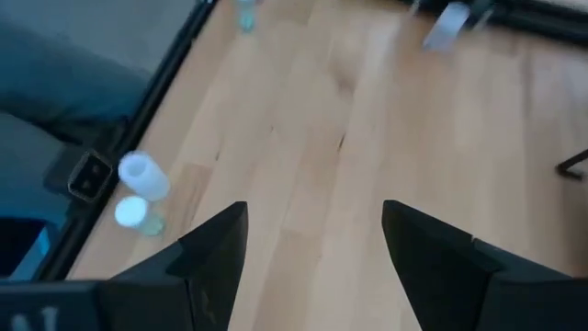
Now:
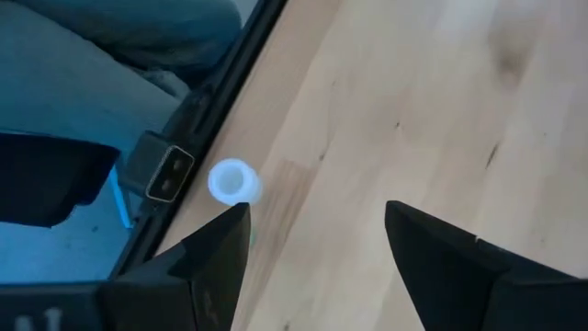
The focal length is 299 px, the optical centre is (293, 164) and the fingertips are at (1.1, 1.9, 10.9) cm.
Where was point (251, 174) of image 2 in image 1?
[153, 166]
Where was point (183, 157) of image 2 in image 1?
[100, 164]
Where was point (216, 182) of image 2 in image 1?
[124, 167]
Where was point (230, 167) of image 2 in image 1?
[137, 158]
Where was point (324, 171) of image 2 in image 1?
[219, 167]
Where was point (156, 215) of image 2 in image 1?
[81, 217]
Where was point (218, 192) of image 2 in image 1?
[126, 175]
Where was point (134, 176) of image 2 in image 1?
[58, 175]
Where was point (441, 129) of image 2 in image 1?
[303, 128]
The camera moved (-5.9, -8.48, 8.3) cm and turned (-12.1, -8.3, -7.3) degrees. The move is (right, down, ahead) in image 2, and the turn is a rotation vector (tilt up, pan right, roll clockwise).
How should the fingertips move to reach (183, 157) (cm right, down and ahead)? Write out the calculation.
Same point in image 1: (100, 164)
Lens distortion: small
Corrected for the turn = (100, 164) rotated by (12.1, 8.3, 7.3) degrees = (157, 81)
Shift in y = 81 - 157 = -76 px
Pixels from centre = 81 - 164 = -83 px
Depth = (focal length · move down - pixels from centre · move ahead) / shift = (299 · (-8.48) - (-83) · 8.3) / (-76) = (-2535.52 - (-688.9)) / (-76) = -1846.62 / (-76) = 24.3 cm
Right of the camera = (x - centre x) · depth / focal length = (183 - 293) · 24.3 / 299 = -8.9 cm
Down from the camera = (y - centre y) · depth / focal length = (157 - 164) · 24.3 / 299 = -0.6 cm
From the fingertips = (right, down, depth) - fingertips = (-8.9, -0.6, 24.3) - (1.1, 1.9, 10.9) = (-10.0, -2.5, 13.4) cm
Between the fingers? no
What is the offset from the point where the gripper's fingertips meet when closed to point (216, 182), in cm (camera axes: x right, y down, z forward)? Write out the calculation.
Same point in image 1: (124, 167)
Lens distortion: small
Corrected for the turn = (124, 167) rotated by (12.1, 8.3, 7.3) degrees = (178, 87)
Shift in y = 87 - 182 = -95 px
Pixels from centre = 87 - 164 = -77 px
Depth = (focal length · move down - pixels from centre · move ahead) / shift = (299 · (-8.48) - (-77) · 8.3) / (-95) = (-2535.52 - (-639.1)) / (-95) = -1896.42 / (-95) = 20.0 cm
Right of the camera = (x - centre x) · depth / focal length = (216 - 293) · 20.0 / 299 = -5.2 cm
Down from the camera = (y - centre y) · depth / focal length = (182 - 164) · 20.0 / 299 = 1.2 cm
From the fingertips = (right, down, depth) - fingertips = (-5.2, 1.2, 20.0) - (1.1, 1.9, 10.9) = (-6.3, -0.7, 9.1) cm
Between the fingers? no
